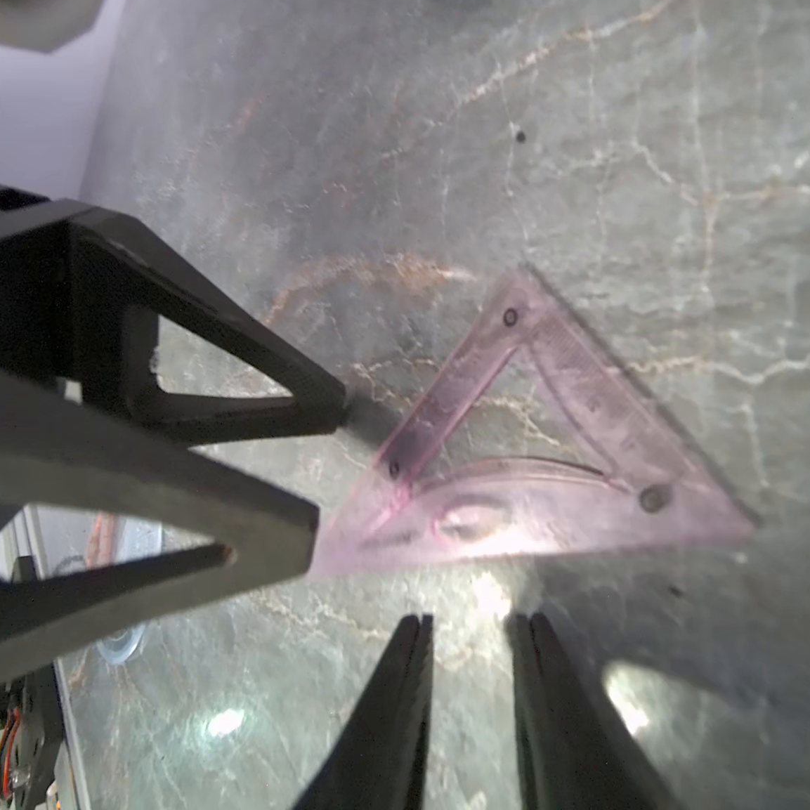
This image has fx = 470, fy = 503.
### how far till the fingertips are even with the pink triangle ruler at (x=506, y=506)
0.023 m

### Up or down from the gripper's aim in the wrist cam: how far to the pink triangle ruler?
up by 0.014 m

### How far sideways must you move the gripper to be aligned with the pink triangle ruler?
right by 0.008 m

